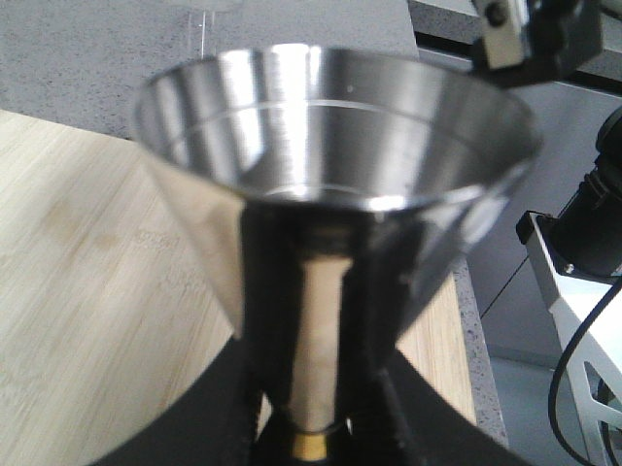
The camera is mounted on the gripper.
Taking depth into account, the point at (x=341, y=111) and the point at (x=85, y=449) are 14 cm apart.
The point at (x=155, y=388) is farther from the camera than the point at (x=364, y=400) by 10 cm.
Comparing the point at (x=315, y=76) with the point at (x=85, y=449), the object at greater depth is the point at (x=85, y=449).
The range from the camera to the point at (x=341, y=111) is 11 cm.
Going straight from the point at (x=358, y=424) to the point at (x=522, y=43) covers 7 cm.
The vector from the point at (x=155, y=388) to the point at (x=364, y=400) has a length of 12 cm.
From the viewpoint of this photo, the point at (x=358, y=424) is 7 cm away.
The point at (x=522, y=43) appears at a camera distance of 9 cm.
